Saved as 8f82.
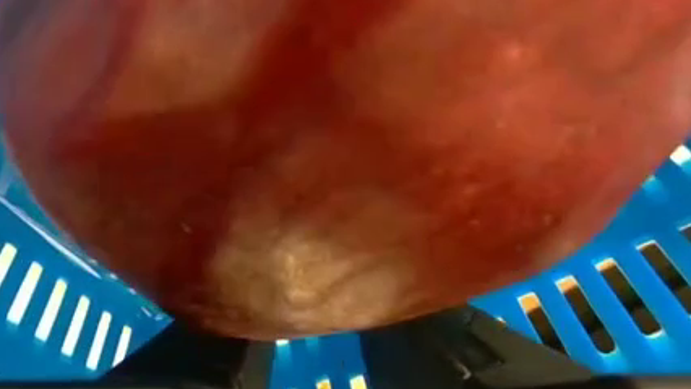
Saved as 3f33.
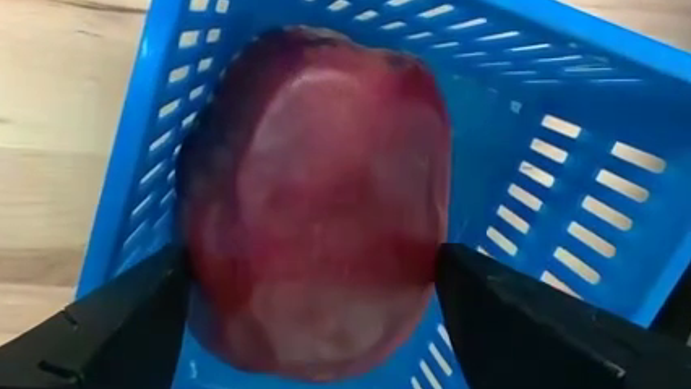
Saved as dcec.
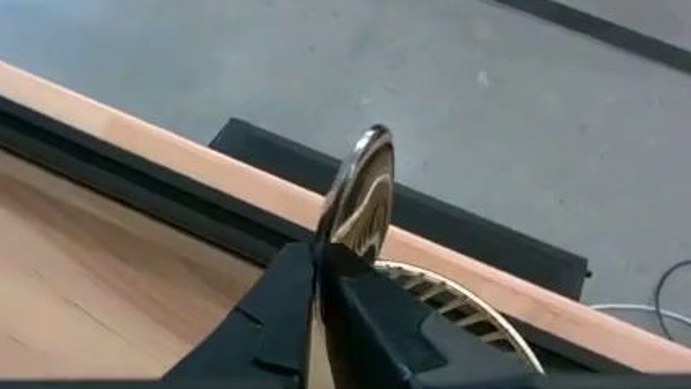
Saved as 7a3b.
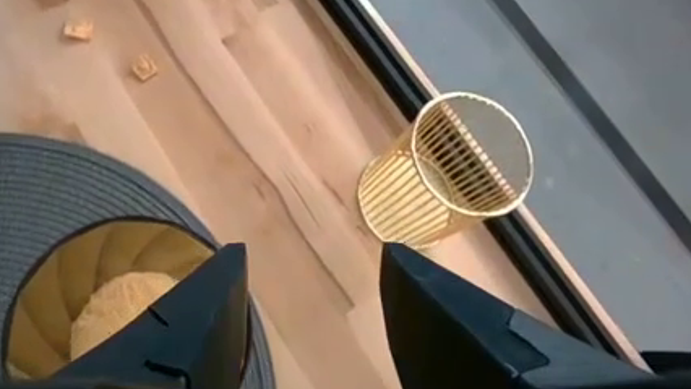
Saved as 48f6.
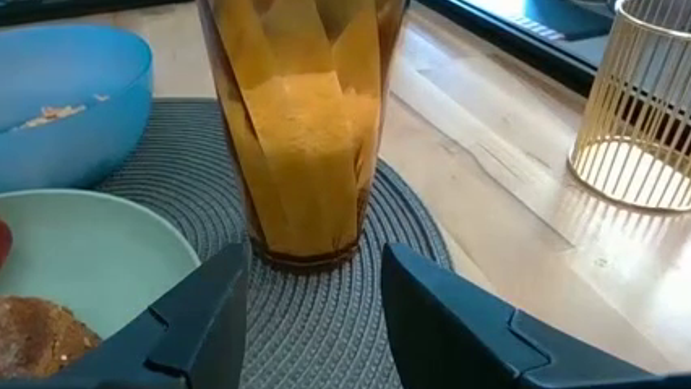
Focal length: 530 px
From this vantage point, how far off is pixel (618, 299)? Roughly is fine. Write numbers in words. twenty-seven centimetres
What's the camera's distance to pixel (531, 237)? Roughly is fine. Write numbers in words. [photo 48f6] thirty centimetres
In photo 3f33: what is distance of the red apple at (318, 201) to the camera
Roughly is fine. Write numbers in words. ten centimetres
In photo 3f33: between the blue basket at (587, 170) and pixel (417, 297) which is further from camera the blue basket at (587, 170)
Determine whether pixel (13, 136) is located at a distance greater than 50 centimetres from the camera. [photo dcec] no
